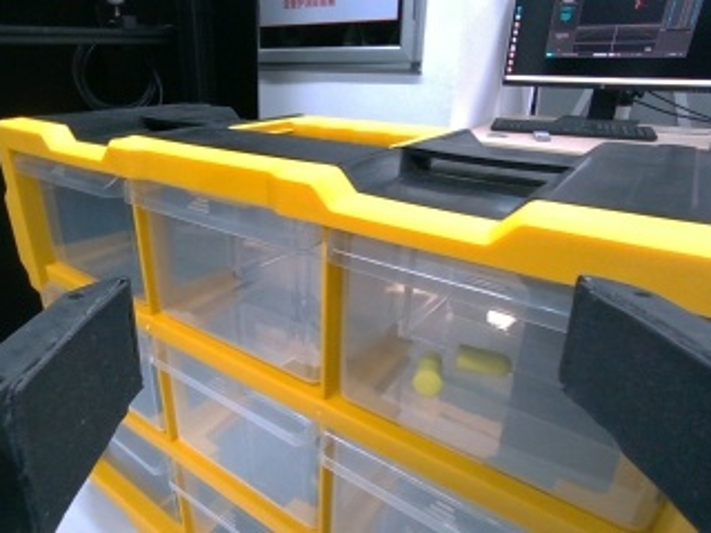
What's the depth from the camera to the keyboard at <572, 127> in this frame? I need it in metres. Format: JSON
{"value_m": 1.52}

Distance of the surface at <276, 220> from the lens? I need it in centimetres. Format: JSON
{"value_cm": 18}

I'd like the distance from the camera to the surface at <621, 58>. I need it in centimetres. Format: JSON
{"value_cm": 149}

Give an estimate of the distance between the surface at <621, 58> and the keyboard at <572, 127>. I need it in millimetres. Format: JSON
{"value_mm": 234}

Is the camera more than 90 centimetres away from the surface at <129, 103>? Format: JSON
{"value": true}

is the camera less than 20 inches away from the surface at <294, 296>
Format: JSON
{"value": true}

